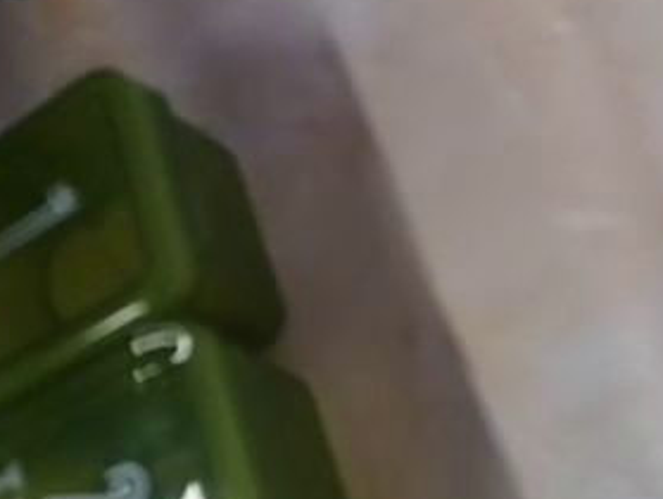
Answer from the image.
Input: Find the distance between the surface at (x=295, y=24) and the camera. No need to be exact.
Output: The depth at the surface at (x=295, y=24) is 142 mm.
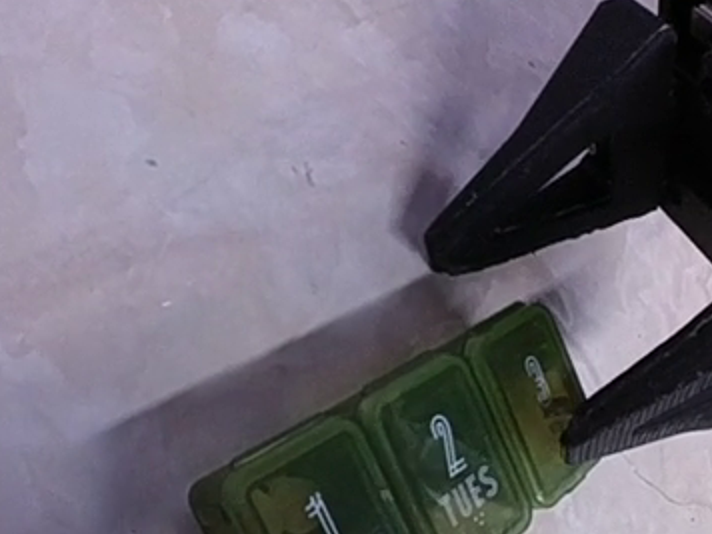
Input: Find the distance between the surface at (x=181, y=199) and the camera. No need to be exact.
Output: The depth at the surface at (x=181, y=199) is 139 mm.
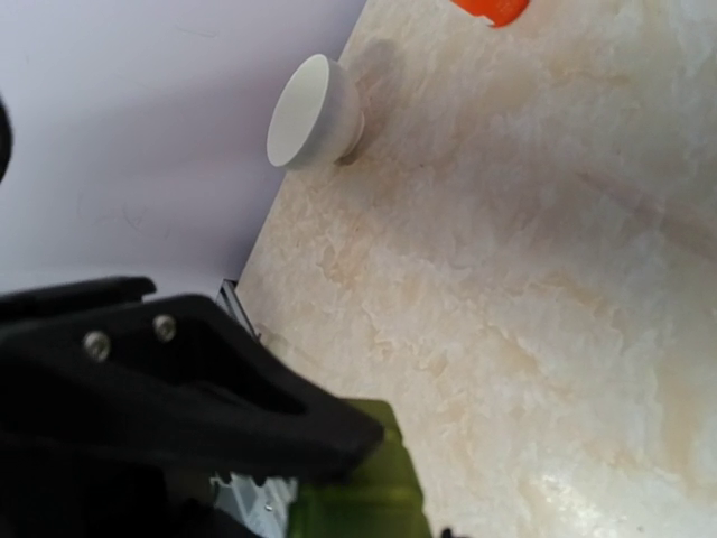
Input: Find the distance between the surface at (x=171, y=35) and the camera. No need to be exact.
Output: The depth at the surface at (x=171, y=35) is 611 mm.
